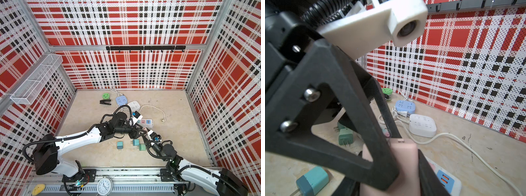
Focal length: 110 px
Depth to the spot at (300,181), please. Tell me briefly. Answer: Approximately 20.7 cm.
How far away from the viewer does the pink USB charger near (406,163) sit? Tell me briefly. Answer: 7.6 cm, roughly.
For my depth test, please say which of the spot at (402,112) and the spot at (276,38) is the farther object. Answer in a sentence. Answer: It's the spot at (402,112).
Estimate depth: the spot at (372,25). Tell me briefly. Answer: Roughly 8.5 cm from the viewpoint.
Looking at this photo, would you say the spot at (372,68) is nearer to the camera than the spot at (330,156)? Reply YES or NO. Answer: NO
